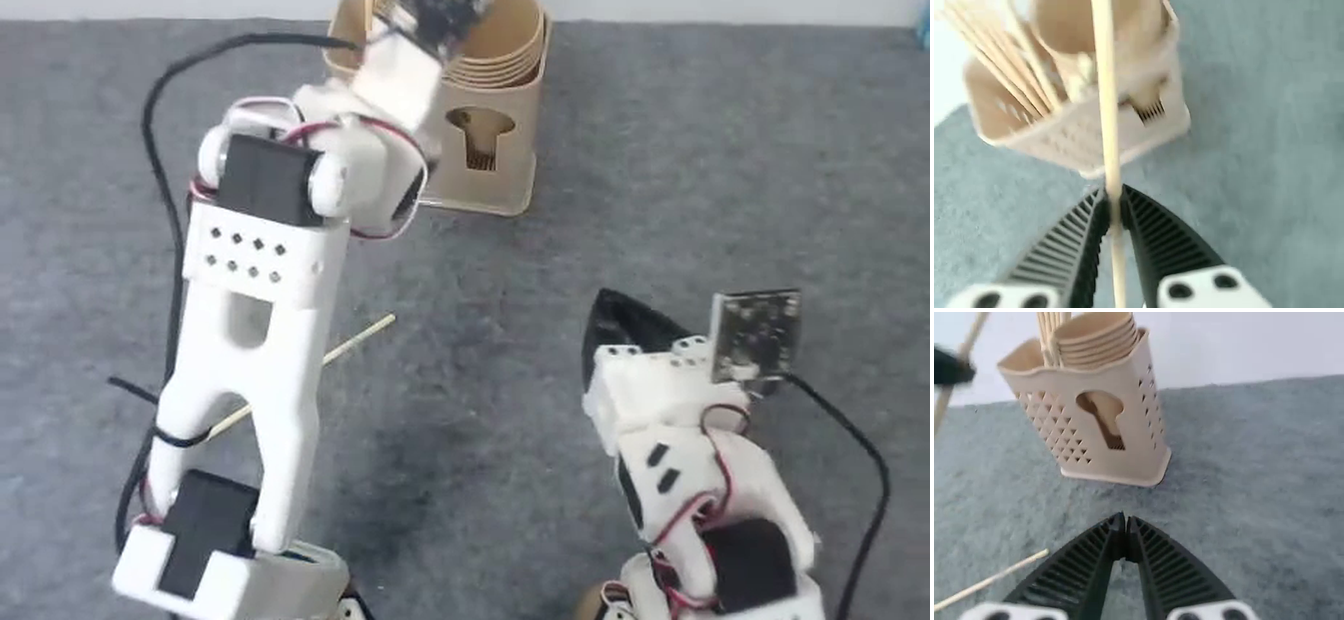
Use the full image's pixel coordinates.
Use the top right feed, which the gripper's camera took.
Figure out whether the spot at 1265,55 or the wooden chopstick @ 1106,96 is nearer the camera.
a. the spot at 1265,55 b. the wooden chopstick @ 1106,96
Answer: b
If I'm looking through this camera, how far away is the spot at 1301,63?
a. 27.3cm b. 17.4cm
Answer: a
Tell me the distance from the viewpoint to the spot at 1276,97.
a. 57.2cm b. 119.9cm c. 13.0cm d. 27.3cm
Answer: d
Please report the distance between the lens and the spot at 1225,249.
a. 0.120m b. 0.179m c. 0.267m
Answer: c
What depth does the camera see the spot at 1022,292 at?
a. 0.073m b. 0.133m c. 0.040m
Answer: a
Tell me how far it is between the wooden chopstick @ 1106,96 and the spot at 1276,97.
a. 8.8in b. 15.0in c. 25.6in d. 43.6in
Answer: a
